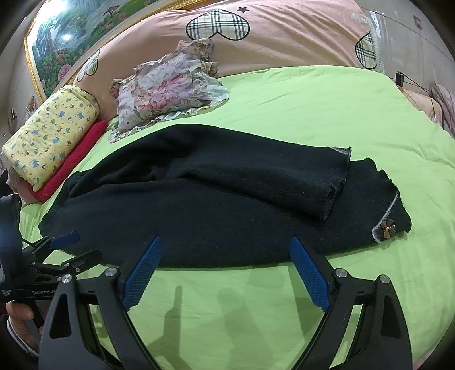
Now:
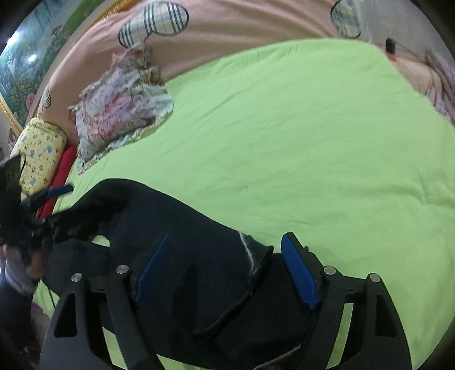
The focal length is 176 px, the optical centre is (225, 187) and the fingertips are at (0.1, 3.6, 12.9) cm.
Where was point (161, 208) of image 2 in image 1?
[246, 143]
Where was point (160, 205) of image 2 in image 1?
[245, 142]
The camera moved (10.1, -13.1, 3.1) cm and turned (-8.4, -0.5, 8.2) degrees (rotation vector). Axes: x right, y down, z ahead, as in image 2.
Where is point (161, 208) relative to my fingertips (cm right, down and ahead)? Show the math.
In image 1: (246, 143)
Lens distortion: small
With the camera's turn undone = (246, 143) rotated by (8.4, 0.5, -8.2) degrees = (240, 111)
Shift in y = 111 − 208 = -97 px
Pixels from centre = 111 − 187 = -76 px
Depth = (focal length × move down − pixels from centre × move ahead) ÷ shift = (176 × (-13.1) − (-76) × 3.1) ÷ (-97) = (-2305.6 − (-235.6)) ÷ (-97) = -2070 ÷ (-97) = 21.3 cm
Right of the camera ≈ -8.1 cm
Down from the camera ≈ 2.6 cm
Offset = (right, down, depth) − fingertips = (-8.1, 2.6, 21.3) − (0.1, 3.6, 12.9) = (-8.2, -1.0, 8.4) cm
Between the fingers? no
